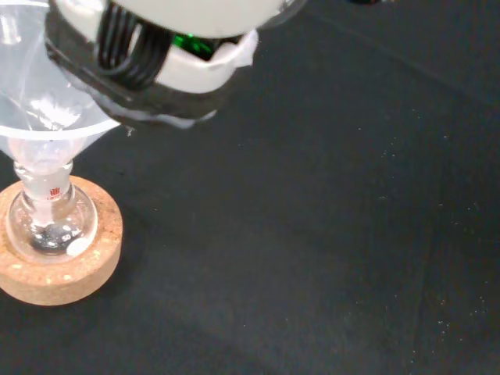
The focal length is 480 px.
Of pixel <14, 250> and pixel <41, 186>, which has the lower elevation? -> pixel <14, 250>
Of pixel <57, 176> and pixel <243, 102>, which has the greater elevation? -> pixel <57, 176>
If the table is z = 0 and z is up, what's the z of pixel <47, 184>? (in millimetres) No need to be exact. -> 86
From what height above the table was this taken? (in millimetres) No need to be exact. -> 290
